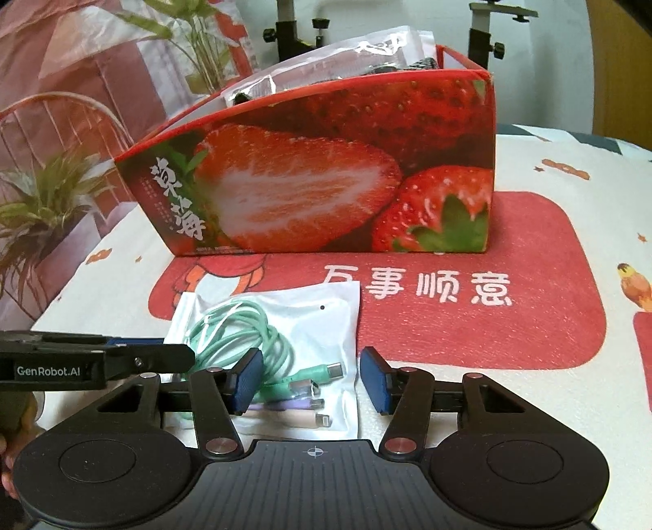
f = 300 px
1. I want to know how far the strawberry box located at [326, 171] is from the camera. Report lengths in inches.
7.5
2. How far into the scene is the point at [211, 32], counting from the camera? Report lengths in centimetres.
56.1
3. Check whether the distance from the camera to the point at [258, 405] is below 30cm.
Yep
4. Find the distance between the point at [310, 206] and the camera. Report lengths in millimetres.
217
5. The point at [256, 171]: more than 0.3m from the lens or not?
Nope
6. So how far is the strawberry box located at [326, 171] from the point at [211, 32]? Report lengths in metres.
0.744
